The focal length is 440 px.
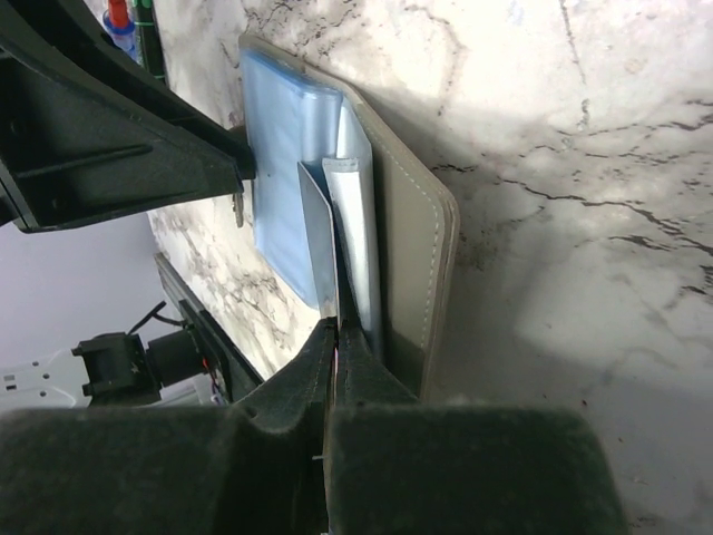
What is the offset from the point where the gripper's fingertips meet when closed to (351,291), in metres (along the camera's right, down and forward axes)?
(0.003, -0.013, -0.007)

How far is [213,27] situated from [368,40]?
0.451 ft

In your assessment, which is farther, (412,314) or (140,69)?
(140,69)

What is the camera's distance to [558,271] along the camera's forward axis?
9.6cm

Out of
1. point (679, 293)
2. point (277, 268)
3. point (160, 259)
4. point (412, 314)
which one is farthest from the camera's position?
point (160, 259)

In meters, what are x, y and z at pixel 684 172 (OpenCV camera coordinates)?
(0.053, -0.016, 0.071)

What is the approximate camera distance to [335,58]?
0.466 feet

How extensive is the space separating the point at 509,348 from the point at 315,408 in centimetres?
6.2

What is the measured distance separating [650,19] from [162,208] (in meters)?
0.577

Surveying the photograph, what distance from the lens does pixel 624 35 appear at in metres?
0.072

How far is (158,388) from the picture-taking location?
525 mm

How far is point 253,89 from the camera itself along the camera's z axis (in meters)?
0.178

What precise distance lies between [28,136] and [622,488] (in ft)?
0.726

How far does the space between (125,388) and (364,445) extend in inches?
21.34

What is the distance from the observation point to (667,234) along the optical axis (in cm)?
7.6

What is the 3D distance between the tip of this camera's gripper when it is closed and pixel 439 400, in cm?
4.2

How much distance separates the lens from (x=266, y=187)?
19.5 centimetres

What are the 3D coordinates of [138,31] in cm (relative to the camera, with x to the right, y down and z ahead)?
(-15.9, -17.2, 31.0)

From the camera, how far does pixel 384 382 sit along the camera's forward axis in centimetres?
8.9

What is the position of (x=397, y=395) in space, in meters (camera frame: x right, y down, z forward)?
(0.007, 0.023, 0.083)

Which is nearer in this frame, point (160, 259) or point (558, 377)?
point (558, 377)

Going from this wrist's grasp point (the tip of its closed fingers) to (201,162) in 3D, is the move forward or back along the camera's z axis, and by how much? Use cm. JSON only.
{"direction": "forward", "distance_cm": 2.6}

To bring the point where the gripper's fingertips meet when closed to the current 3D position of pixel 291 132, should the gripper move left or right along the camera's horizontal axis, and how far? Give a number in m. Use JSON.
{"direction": "left", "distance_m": 0.019}

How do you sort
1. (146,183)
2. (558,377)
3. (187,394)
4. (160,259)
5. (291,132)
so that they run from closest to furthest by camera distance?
(558,377), (291,132), (146,183), (160,259), (187,394)

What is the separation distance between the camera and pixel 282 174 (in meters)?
0.176

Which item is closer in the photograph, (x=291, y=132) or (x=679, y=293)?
(x=679, y=293)
